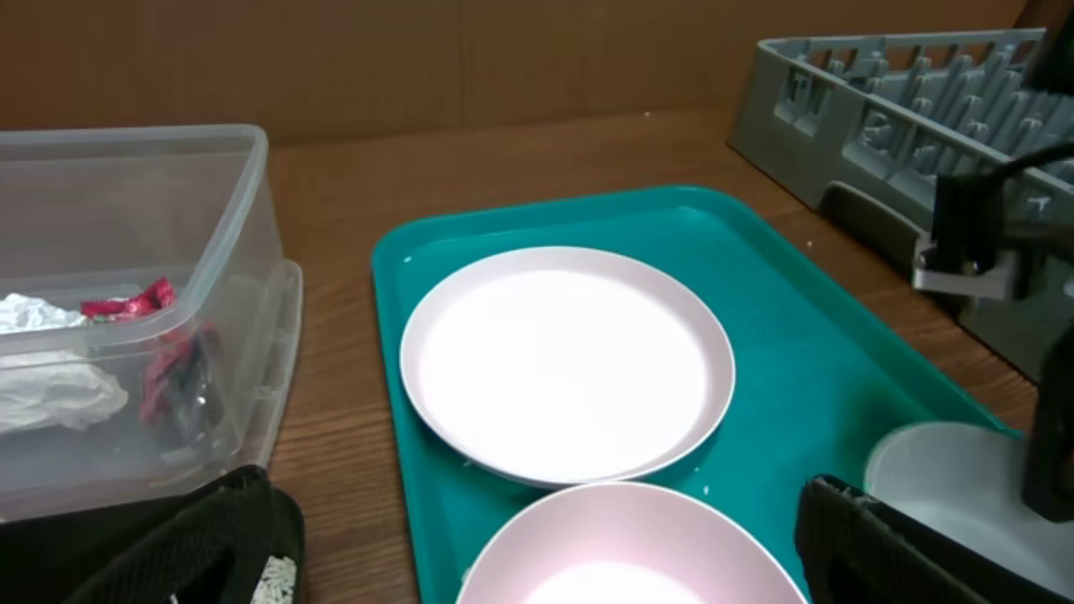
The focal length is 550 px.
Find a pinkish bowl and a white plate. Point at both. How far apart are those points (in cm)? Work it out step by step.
Pinkish bowl: pixel (638, 546), depth ≈ 21.4 cm
White plate: pixel (563, 363), depth ≈ 31.9 cm
Offset in the image plane ≈ 6.6 cm
Depth offset = 31.9 − 21.4 = 10.5 cm
Total distance = √(offset in the image plane² + depth offset²) = √(6.6² + 10.5²) = 12.4 cm
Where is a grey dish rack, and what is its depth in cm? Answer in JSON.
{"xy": [888, 116], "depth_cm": 41.2}
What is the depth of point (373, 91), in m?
0.552
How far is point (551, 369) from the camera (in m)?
0.315
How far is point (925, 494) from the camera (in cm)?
24.4
